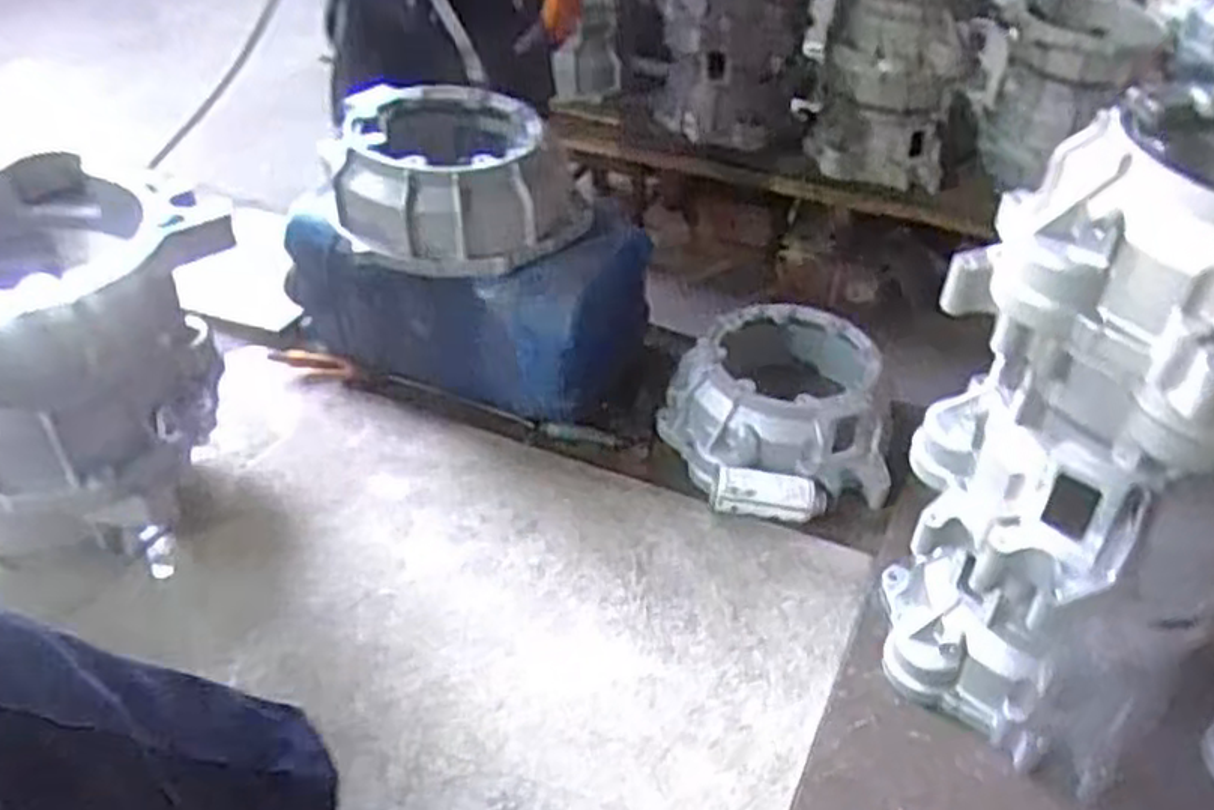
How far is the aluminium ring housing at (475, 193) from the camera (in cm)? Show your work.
Opposite edges: (332, 200), (591, 200)
Physical size ≈ 34.3 cm
Size in pixels = 591 - 332 = 259 px
Focal length ≈ 990 px
Distance from the camera = focal length · physical size / size in pixels = 990 · 34.3 / 259 = 131.1 cm
